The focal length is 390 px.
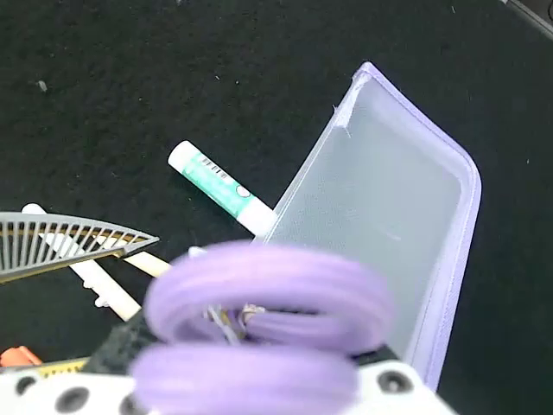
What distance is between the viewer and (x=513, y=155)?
0.997ft

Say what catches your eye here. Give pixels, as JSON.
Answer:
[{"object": "coil", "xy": [258, 320]}]

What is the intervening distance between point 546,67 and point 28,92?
1.350 feet

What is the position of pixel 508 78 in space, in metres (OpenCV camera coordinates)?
(0.195, -0.103, 0.323)

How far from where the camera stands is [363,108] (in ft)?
1.00

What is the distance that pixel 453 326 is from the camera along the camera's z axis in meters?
0.27

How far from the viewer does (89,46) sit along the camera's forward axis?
0.981ft

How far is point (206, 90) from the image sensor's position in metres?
0.30

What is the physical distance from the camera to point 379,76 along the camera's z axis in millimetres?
312

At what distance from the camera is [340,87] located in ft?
1.01

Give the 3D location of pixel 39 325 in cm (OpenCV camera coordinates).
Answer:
(-14.4, 7.6, 24.4)

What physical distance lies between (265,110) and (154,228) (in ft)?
0.39

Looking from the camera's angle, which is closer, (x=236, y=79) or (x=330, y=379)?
(x=330, y=379)

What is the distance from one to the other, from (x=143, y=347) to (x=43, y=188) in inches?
8.88

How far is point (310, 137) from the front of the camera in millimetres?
294

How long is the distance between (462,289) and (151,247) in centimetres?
21.6

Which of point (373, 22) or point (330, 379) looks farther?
point (373, 22)
